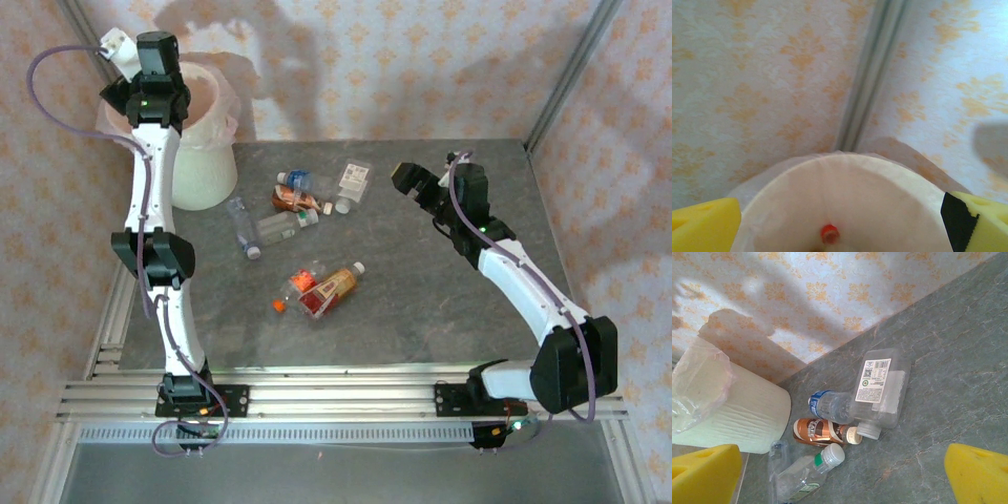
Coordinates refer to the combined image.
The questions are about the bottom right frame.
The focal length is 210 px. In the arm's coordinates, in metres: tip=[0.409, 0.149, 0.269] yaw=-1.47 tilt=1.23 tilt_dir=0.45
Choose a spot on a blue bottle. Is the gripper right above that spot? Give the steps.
Blue bottle: pixel (829, 406)
Where the gripper would land: (989, 497)
Offset right in the image ≈ -0.197 m
Offset up in the image ≈ 0.162 m
Image right, in the arm's axes = (cos(yaw), sin(yaw)) = (cos(-1.47), sin(-1.47)) = (0.101, -0.995)
Image up, in the arm's axes = (-sin(yaw), cos(yaw)) = (0.995, 0.101)
Move = offset right × image right + offset up × image up = -0.197 × (0.101, -0.995) + 0.162 × (0.995, 0.101) = (0.141, 0.212) m
Goal = tip + move = (0.409, 0.149) + (0.141, 0.212) = (0.550, 0.361) m
Distance to move = √(0.141² + 0.212²) = 0.255 m
Lined up (within 0.02 m)? 0.255 ≥ 0.02, so no
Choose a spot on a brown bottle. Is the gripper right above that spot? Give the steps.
Brown bottle: pixel (816, 430)
Where the gripper would land: (989, 497)
Offset right in the image ≈ -0.254 m
Offset up in the image ≈ 0.132 m
Image right, in the arm's axes = (cos(yaw), sin(yaw)) = (cos(-1.47), sin(-1.47)) = (0.101, -0.995)
Image up, in the arm's axes = (-sin(yaw), cos(yaw)) = (0.995, 0.101)
Move = offset right × image right + offset up × image up = -0.254 × (0.101, -0.995) + 0.132 × (0.995, 0.101) = (0.106, 0.266) m
Goal = tip + move = (0.409, 0.149) + (0.106, 0.266) = (0.515, 0.415) m
Distance to move = √(0.106² + 0.266²) = 0.286 m
Lined up (within 0.02 m)? 0.286 ≥ 0.02, so no
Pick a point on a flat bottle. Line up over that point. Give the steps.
Flat bottle: pixel (880, 385)
Where the gripper would land: (989, 497)
Offset right in the image ≈ -0.092 m
Offset up in the image ≈ 0.172 m
Image right, in the arm's axes = (cos(yaw), sin(yaw)) = (cos(-1.47), sin(-1.47)) = (0.101, -0.995)
Image up, in the arm's axes = (-sin(yaw), cos(yaw)) = (0.995, 0.101)
Move = offset right × image right + offset up × image up = -0.092 × (0.101, -0.995) + 0.172 × (0.995, 0.101) = (0.162, 0.109) m
Goal = tip + move = (0.409, 0.149) + (0.162, 0.109) = (0.571, 0.258) m
Distance to move = √(0.162² + 0.109²) = 0.195 m
Already lined up (within 0.02 m)? 0.195 ≥ 0.02, so no
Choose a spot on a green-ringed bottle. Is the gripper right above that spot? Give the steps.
Green-ringed bottle: pixel (809, 473)
Where the gripper would land: (989, 497)
Offset right in the image ≈ -0.270 m
Offset up in the image ≈ 0.054 m
Image right, in the arm's axes = (cos(yaw), sin(yaw)) = (cos(-1.47), sin(-1.47)) = (0.101, -0.995)
Image up, in the arm's axes = (-sin(yaw), cos(yaw)) = (0.995, 0.101)
Move = offset right × image right + offset up × image up = -0.270 × (0.101, -0.995) + 0.054 × (0.995, 0.101) = (0.026, 0.274) m
Goal = tip + move = (0.409, 0.149) + (0.026, 0.274) = (0.435, 0.423) m
Distance to move = √(0.026² + 0.274²) = 0.275 m
Lined up (within 0.02 m)? 0.275 ≥ 0.02, so no
